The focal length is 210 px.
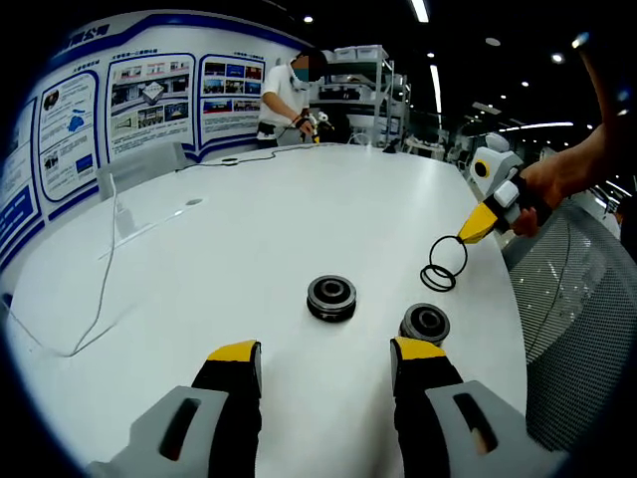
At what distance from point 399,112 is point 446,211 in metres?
3.396

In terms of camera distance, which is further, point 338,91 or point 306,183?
point 338,91

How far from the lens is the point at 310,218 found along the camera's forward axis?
1.117 feet

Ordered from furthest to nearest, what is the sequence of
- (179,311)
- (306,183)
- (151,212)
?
(306,183), (151,212), (179,311)

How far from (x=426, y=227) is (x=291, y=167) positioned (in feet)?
1.690

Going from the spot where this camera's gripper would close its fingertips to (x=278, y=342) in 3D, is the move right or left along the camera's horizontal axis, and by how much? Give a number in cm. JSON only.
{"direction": "left", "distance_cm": 3.9}

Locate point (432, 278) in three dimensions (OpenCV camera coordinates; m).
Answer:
(0.127, 0.039, 0.221)

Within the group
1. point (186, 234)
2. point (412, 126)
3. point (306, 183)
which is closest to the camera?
point (186, 234)

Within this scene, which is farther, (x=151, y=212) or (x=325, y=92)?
(x=325, y=92)

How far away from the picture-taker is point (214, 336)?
14.8 cm

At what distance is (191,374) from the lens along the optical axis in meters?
0.113

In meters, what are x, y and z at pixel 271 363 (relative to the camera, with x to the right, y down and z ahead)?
(-0.038, 0.087, 0.134)

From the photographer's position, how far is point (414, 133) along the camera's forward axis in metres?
4.837

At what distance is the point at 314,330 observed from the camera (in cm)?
16.3

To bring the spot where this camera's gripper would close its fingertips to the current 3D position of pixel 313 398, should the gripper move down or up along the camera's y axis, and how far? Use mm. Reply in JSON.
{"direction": "down", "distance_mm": 43}

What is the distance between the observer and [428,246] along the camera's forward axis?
27.9cm

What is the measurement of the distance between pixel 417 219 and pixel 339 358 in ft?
0.985

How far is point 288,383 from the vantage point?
0.121 m

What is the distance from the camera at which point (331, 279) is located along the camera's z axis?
0.190 meters

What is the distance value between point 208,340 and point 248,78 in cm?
281.5

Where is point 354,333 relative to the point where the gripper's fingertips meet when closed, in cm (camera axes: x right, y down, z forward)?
(2.2, 1.4, 4.5)

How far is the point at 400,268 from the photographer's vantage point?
0.236 m

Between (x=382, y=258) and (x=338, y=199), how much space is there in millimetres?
203

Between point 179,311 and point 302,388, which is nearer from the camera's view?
point 302,388

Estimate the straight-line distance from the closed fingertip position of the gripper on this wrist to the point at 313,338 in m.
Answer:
0.045

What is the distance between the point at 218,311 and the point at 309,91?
177.0 centimetres

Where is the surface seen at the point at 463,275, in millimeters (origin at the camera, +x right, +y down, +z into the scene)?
(178, 39, 224)
